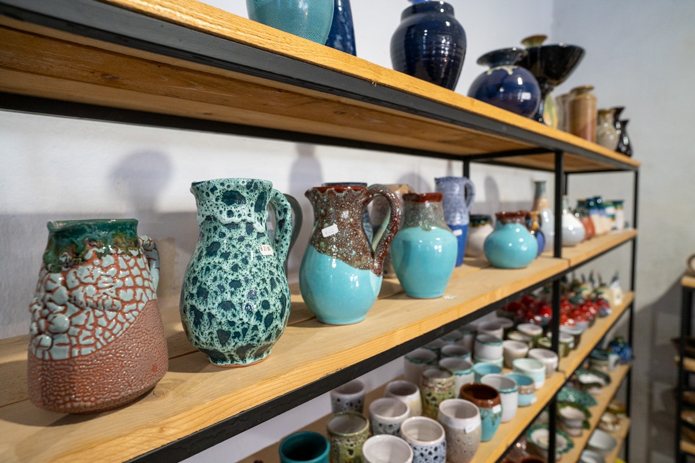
Operator: what's the gap in depth from the ceramic jug at (95, 319) to the dark blue vase at (507, 83)
Measure in cm. Just the number.
Robot: 55.5
Operator: what's the gap in depth from the blue glazed vase at (236, 271) to the blue ceramic pot at (424, 247)
Measure in cm. Just the number.
Robot: 23.8
Operator: what's the gap in depth from the spot at (80, 188) to the small ceramic pot at (485, 407)
Measure in cm. Just the number.
Robot: 22.5
Operator: what's the gap in depth from the spot at (234, 394) to the black glazed bowl at (552, 62)
Measure in cm. Just the number.
Robot: 74.9
Operator: Of the spot at (239, 279) and the spot at (113, 313), which is a longer way from the camera?
Robot: spot at (239, 279)
Operator: how far is the ceramic jug at (95, 319) from the small ceramic pot at (485, 407) in real life
Measure in cm. Just the number.
Robot: 74.9
